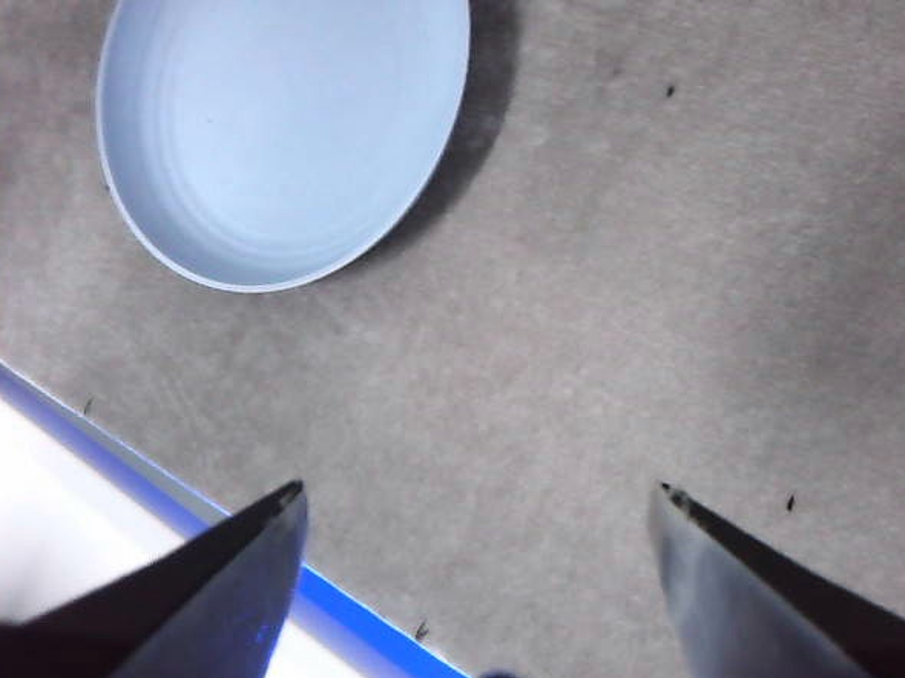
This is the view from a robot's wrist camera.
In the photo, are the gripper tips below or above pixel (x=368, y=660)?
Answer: above
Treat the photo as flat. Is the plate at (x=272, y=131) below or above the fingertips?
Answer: above
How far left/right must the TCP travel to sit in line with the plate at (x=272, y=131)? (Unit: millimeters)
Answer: left by 106
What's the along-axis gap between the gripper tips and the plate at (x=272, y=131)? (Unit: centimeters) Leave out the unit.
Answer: 25.0
